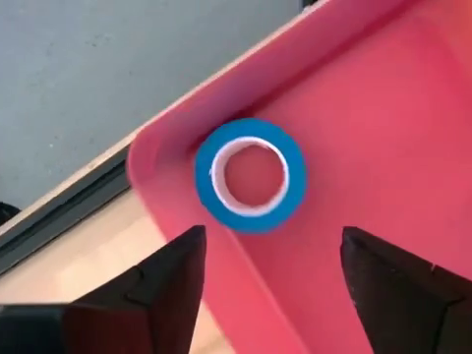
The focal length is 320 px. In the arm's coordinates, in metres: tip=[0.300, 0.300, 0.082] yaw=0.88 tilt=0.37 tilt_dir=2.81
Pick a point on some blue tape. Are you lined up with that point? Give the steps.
Blue tape: at (250, 176)
Going straight down, the gripper lands at: (276, 216)
Gap right in the picture ≈ -0.015 m
Gap up in the picture ≈ 0.021 m
Picture right, in the arm's axes = (cos(yaw), sin(yaw)) = (cos(0.88), sin(0.88)) = (0.637, 0.771)
Picture up, in the arm's axes = (-sin(yaw), cos(yaw)) = (-0.771, 0.637)
Move = gap right × picture right + gap up × picture up = -0.015 × (0.637, 0.771) + 0.021 × (-0.771, 0.637) = (-0.026, 0.002) m
Target = tip + move = (0.300, 0.300) + (-0.026, 0.002) = (0.274, 0.302) m
Length of the move = √((-0.026)² + 0.002²) = 0.026 m
Lined up (within 0.02 m)? 0.026 ≥ 0.02, so no
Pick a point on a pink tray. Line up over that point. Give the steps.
Pink tray: at (416, 177)
Going straight down, the gripper lands at: (276, 216)
Gap right in the picture ≈ 0.076 m
Gap up in the picture ≈ 0.020 m
Picture right, in the arm's axes = (cos(yaw), sin(yaw)) = (cos(0.88), sin(0.88)) = (0.637, 0.771)
Picture up, in the arm's axes = (-sin(yaw), cos(yaw)) = (-0.771, 0.637)
Move = gap right × picture right + gap up × picture up = 0.076 × (0.637, 0.771) + 0.020 × (-0.771, 0.637) = (0.033, 0.071) m
Target = tip + move = (0.300, 0.300) + (0.033, 0.071) = (0.333, 0.371) m
Length of the move = √(0.033² + 0.071²) = 0.078 m
Already lined up (within 0.02 m)? 0.078 ≥ 0.02, so no
